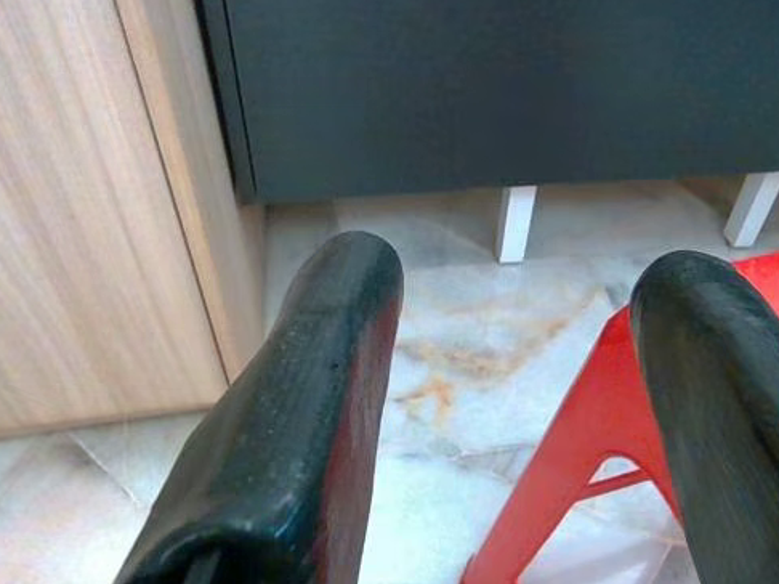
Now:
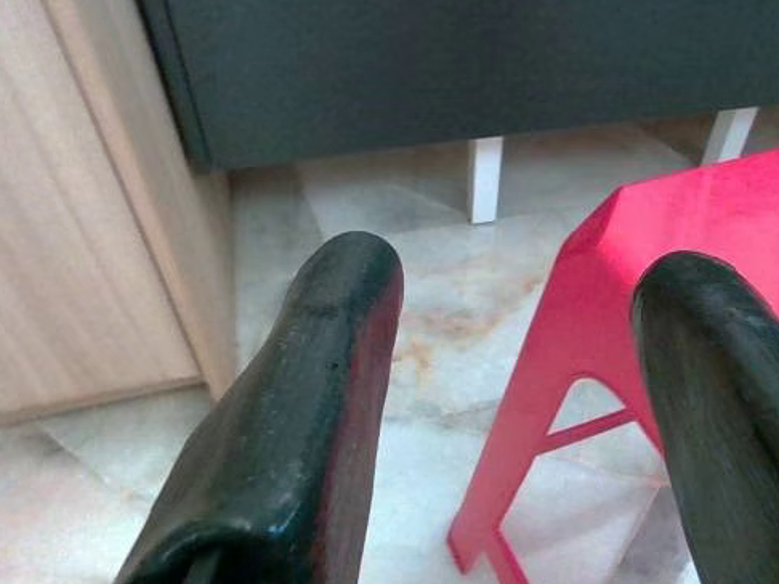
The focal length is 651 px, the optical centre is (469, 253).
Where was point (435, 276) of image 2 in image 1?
[460, 314]
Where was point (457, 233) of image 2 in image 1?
[484, 271]
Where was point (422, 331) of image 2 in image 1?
[445, 368]
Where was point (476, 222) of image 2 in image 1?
[504, 261]
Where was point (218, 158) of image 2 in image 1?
[264, 191]
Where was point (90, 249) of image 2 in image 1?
[142, 278]
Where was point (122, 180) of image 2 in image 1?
[180, 217]
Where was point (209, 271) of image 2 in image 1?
[246, 299]
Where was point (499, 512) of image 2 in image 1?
[517, 564]
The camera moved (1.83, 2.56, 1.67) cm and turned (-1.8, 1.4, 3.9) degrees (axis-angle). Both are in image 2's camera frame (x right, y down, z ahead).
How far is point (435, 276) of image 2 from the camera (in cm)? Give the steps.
Match in image 1: (460, 314)
Lens distortion: small
With the camera's turn undone = (460, 314) rotated by (1.8, -1.4, -3.9) degrees = (448, 294)
Shift in y = 294 - 276 = 18 px
Pixels from centre = 294 - 253 = 41 px
Depth = (focal length × move down - pixels from centre × move ahead) / shift = (651 × 2.56 - 41 × 1.67) / 18 = (1666.56 - 68.47) / 18 = 1598.09 / 18 = 88.8 cm
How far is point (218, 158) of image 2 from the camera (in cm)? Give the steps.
Match in image 1: (264, 191)
Lens distortion: small
With the camera's turn undone = (264, 191) rotated by (1.8, -1.4, -3.9) degrees = (241, 185)
Shift in y = 185 - 158 = 27 px
Pixels from centre = 185 - 253 = -68 px
Depth = (focal length × move down - pixels from centre × move ahead) / shift = (651 × 2.56 - (-68) × 1.67) / 27 = (1666.56 - (-113.56)) / 27 = 1780.12 / 27 = 65.9 cm
